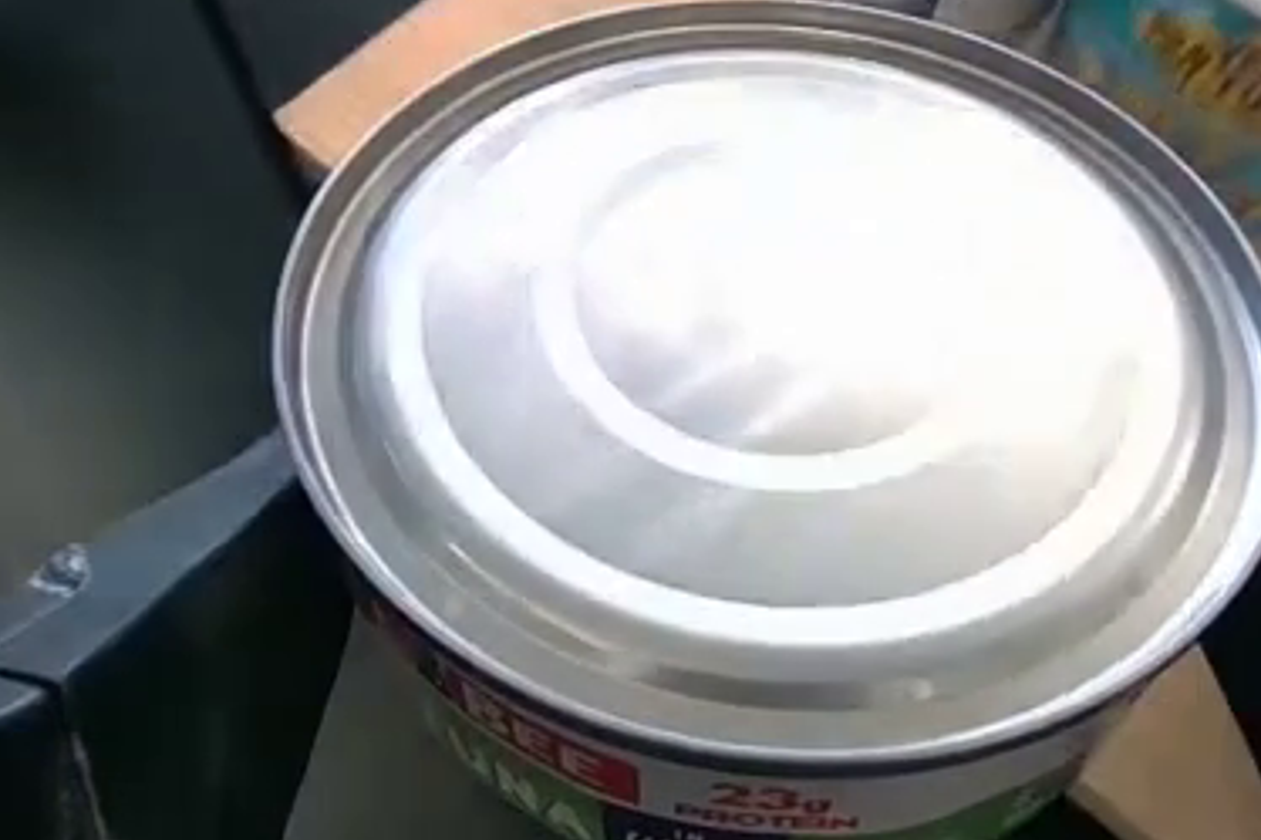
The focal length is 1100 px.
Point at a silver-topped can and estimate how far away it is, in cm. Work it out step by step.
Pixel: (783, 413)
Edge pixels: (402, 644), (1193, 179)
Size in the image = sqrt((1193 - 402)**2 + (644 - 179)**2) = 918 px
Actual size ~ 8.1 cm
Distance = focal length * actual size / size in the image = 1100 * 8.1 / 918 = 9.7 cm
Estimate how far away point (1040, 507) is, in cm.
8.5
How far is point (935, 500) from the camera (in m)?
0.09
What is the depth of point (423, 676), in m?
0.09
